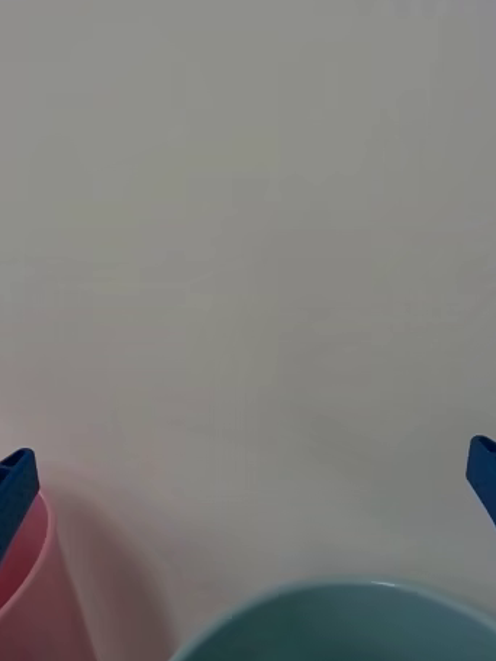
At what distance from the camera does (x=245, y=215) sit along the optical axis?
0.235 metres

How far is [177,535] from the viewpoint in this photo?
34.7 centimetres

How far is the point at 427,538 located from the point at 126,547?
0.207 meters

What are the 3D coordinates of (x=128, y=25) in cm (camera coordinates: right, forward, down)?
(-4.9, 22.8, -12.6)

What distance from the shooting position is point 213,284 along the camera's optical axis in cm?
25.7

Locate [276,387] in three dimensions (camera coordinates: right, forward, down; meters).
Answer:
(0.013, 0.263, 0.026)

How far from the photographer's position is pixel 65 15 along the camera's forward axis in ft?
0.790

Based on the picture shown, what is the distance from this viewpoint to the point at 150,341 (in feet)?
0.955

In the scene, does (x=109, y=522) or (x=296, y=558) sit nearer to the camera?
(x=296, y=558)

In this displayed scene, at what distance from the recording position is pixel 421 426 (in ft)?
0.768

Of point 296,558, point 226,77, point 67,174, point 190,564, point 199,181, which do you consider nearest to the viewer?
point 226,77

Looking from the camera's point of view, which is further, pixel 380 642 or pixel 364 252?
pixel 380 642

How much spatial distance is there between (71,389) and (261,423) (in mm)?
127

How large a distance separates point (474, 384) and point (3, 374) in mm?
287

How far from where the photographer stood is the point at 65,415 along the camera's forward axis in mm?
353

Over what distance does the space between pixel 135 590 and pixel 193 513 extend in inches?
4.22

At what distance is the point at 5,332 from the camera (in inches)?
13.77

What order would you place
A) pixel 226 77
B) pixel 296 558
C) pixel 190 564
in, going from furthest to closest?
pixel 190 564 → pixel 296 558 → pixel 226 77

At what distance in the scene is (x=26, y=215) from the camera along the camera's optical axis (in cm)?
29.9

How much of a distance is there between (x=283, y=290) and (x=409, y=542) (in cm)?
12.9

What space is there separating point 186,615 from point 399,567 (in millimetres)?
168

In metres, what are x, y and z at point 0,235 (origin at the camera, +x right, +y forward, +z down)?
(-0.139, 0.316, -0.053)
